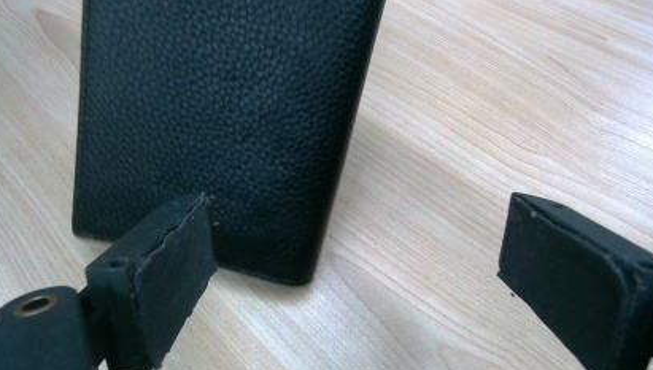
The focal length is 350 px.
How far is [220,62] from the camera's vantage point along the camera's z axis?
0.132 m

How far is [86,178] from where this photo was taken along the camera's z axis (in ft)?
0.472

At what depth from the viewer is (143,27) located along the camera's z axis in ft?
0.431

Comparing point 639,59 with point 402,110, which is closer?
point 402,110

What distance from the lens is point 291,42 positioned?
0.129 metres

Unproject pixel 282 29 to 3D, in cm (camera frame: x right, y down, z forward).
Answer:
(-1.6, -5.8, 12.8)

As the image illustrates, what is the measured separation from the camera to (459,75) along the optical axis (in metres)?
0.237

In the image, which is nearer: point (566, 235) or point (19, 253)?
point (566, 235)

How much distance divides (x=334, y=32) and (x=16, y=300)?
0.117 m

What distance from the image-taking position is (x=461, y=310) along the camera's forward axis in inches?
5.95

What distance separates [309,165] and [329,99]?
1.07 inches

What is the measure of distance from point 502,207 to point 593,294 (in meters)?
0.125

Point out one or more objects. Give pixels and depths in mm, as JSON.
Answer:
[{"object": "case", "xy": [221, 131], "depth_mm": 135}]

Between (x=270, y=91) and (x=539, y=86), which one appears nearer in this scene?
(x=270, y=91)

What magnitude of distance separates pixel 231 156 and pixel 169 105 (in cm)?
3.4

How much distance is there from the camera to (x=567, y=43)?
26.7cm

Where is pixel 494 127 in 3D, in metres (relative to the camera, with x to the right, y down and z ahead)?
(0.104, -0.035, 0.213)

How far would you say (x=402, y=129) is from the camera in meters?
0.207
